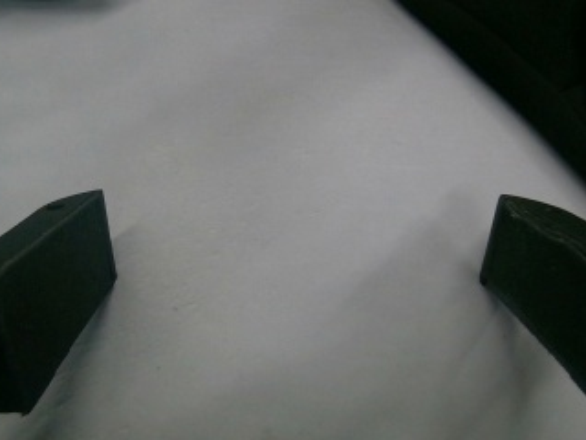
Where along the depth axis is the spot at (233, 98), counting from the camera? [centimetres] Close to 11.9 cm.
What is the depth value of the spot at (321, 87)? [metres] I'd estimate 0.123 m.
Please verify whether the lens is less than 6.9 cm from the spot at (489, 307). no
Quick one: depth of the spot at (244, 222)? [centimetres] Somewhere near 10.3 cm.
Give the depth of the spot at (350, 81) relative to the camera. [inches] Depth: 4.9 in.
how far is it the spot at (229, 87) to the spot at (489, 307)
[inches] Just about 3.7 in.
